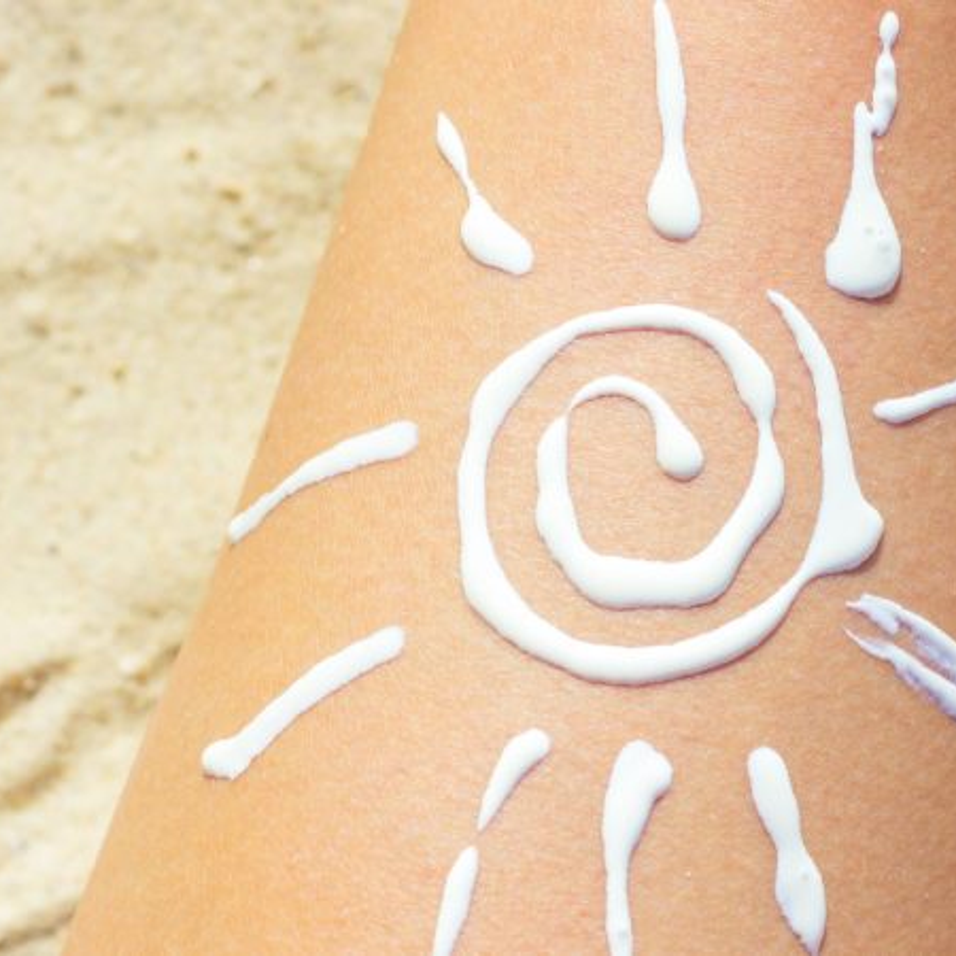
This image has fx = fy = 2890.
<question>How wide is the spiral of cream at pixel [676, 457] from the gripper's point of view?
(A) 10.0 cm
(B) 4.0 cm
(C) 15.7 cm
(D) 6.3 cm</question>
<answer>(D) 6.3 cm</answer>
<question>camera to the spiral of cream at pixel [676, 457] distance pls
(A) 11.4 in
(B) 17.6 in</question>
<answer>(B) 17.6 in</answer>
